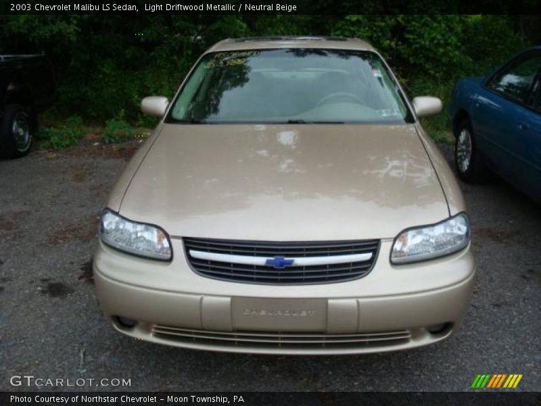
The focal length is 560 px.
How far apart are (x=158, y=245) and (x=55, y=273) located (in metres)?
1.70

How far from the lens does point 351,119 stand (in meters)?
3.53

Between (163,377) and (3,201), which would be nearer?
(163,377)

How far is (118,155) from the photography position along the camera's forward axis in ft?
22.6

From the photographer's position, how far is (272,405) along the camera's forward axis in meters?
2.62

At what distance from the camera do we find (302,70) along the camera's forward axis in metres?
3.89

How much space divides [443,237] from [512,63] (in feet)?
10.4

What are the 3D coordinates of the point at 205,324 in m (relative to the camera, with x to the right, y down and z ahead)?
(-0.28, 0.53, 2.41)

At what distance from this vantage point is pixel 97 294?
104 inches

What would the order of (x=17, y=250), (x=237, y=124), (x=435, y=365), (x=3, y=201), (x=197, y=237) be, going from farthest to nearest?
(x=3, y=201)
(x=17, y=250)
(x=237, y=124)
(x=435, y=365)
(x=197, y=237)

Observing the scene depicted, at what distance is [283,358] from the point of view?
295 centimetres

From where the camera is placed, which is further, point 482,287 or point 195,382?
point 482,287

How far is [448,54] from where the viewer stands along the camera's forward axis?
8.41 m

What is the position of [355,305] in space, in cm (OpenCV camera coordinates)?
(36, 43, 235)

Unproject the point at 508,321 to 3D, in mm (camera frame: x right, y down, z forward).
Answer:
(1391, 693, 3254)

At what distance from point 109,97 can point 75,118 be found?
611mm

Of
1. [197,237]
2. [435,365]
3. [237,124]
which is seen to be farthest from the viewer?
[237,124]

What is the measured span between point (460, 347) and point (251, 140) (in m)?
1.63

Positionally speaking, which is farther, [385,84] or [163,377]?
[385,84]

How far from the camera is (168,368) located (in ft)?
9.42

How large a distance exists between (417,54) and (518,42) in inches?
91.8

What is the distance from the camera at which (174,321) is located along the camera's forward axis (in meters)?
2.45

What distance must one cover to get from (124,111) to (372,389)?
6730 mm
